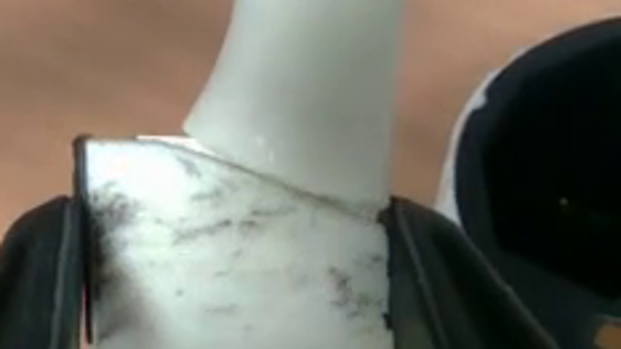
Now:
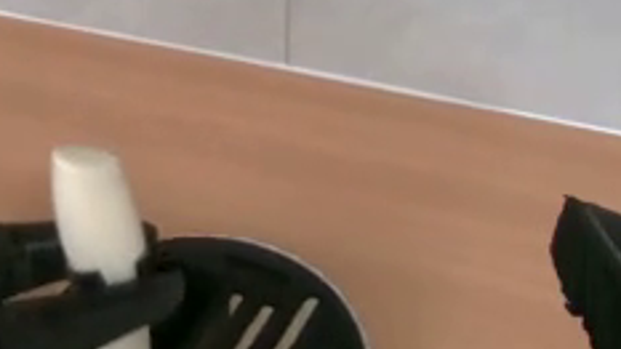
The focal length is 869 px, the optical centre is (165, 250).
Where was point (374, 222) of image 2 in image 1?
out of view
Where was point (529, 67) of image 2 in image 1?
out of view
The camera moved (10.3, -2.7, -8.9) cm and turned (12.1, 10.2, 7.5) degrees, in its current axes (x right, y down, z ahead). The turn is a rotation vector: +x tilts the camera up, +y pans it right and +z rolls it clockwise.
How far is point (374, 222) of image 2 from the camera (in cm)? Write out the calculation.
In image 1: out of view, so can't triangulate
Depth ≈ 71.2 cm
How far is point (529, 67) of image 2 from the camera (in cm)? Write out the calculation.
In image 1: out of view, so can't triangulate
Depth ≈ 70.8 cm
